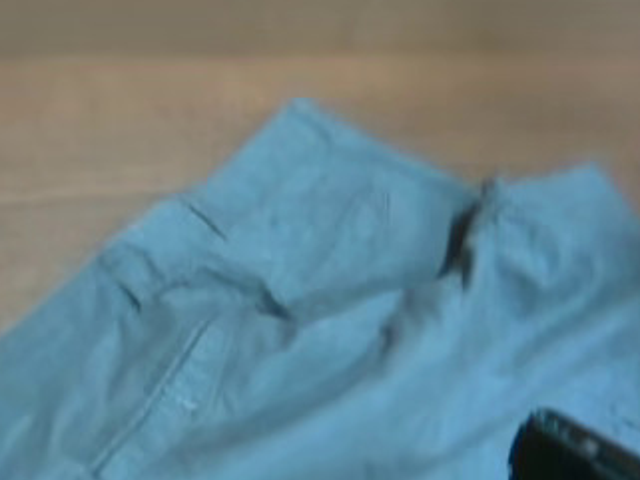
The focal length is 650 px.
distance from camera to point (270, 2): 57 cm.
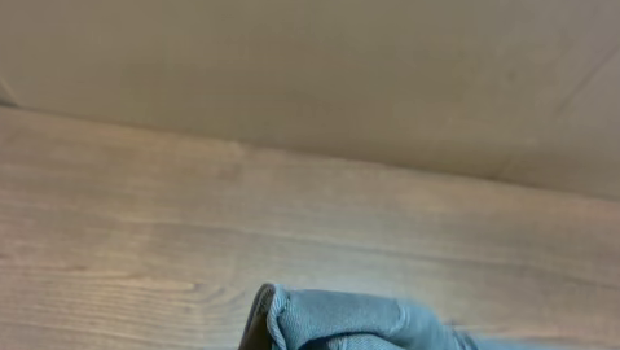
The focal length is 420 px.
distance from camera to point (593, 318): 63 cm.
